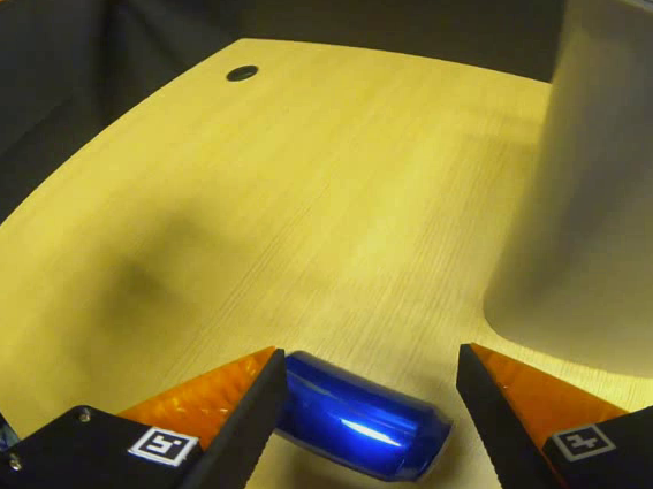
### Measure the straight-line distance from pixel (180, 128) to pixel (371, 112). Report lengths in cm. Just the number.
21

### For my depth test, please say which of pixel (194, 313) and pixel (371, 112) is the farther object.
pixel (371, 112)

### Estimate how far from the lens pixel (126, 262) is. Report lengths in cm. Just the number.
27

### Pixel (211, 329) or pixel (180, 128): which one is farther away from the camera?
pixel (180, 128)

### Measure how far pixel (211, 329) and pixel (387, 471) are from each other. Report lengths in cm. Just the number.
15

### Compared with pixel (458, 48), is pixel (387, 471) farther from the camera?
No.

